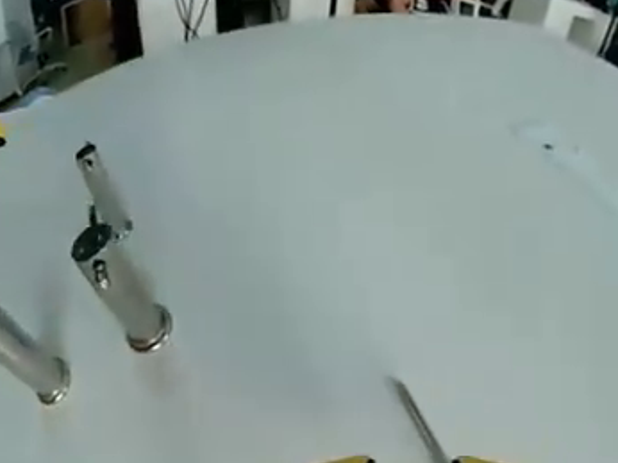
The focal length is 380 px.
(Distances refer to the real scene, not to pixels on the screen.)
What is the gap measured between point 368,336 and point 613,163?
310 mm

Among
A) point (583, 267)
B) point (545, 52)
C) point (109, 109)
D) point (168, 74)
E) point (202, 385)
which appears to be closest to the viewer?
point (202, 385)

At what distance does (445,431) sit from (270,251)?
12.7 cm

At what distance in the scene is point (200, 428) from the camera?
5.46 inches

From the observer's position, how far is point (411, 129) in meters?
0.295

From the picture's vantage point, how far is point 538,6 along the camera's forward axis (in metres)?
2.334

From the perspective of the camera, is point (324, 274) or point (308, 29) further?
point (308, 29)

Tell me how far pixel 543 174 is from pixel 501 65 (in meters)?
0.280

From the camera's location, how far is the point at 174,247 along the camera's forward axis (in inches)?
8.36

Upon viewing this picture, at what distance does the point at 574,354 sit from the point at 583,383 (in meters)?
0.016

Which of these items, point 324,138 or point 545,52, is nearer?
point 324,138

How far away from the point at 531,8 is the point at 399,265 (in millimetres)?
3430

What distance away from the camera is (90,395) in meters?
0.150

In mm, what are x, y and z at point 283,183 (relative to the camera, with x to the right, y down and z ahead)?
(-17, -32, 247)

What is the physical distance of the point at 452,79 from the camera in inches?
15.09

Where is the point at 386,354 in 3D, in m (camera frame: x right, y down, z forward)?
(0.033, 0.054, 0.158)

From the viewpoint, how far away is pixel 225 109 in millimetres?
333

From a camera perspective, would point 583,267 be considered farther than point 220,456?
Yes

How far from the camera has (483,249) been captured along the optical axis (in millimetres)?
200

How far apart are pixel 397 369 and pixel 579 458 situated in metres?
0.095

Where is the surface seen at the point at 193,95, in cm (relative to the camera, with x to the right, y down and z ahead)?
(-12.4, -14.2, 36.5)

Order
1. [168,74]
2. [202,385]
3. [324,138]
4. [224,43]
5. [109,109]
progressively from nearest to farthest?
[202,385] → [324,138] → [109,109] → [168,74] → [224,43]

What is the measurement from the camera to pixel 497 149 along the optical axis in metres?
0.278
